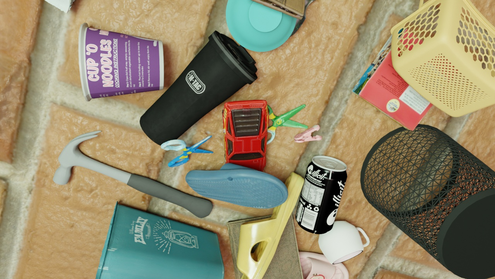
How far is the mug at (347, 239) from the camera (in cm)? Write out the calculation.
Opposite edges: (324, 255), (362, 228)
Real size across the line of sight: about 10.1 cm
Size in pixels = sqrt((362 - 324)^2 + (255 - 228)^2) = 47 px
Focal length: about 350 px
Distance from the camera = focal length * real size / size in pixels = 350 * 10.1 / 47 = 75.2 cm
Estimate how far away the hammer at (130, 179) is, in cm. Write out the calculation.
Opposite edges: (57, 168), (212, 204)
Real size across the line of sight: about 31.6 cm
Size in pixels = sqrt((212 - 57)^2 + (204 - 168)^2) = 159 px
Distance from the camera = focal length * real size / size in pixels = 350 * 31.6 / 159 = 69.6 cm
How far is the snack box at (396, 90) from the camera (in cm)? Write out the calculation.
Opposite edges: (371, 63), (431, 106)
Real size across the line of sight: about 14.3 cm
Size in pixels = sqrt((431 - 371)^2 + (106 - 63)^2) = 74 px
Distance from the camera = focal length * real size / size in pixels = 350 * 14.3 / 74 = 67.6 cm
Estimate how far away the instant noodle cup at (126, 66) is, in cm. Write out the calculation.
Opposite edges: (79, 61), (163, 61)
Real size across the line of sight: about 14.1 cm
Size in pixels = 163 - 79 = 84 px
Distance from the camera = focal length * real size / size in pixels = 350 * 14.1 / 84 = 58.8 cm
